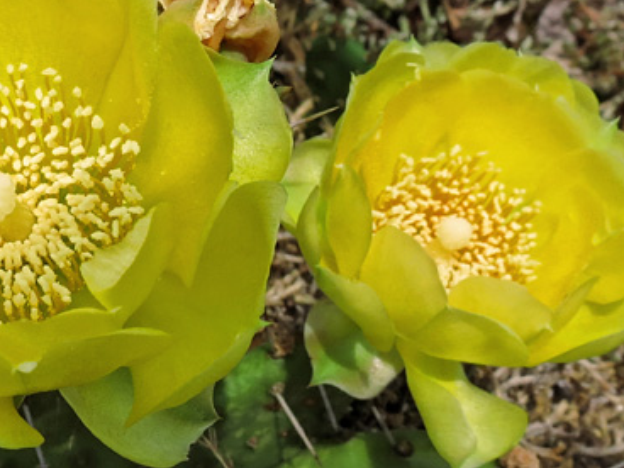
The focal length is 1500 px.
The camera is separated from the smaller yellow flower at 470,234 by 26.5 cm.
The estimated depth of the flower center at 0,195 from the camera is 22.3 cm.
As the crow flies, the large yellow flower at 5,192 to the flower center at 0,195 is 0.1 cm.
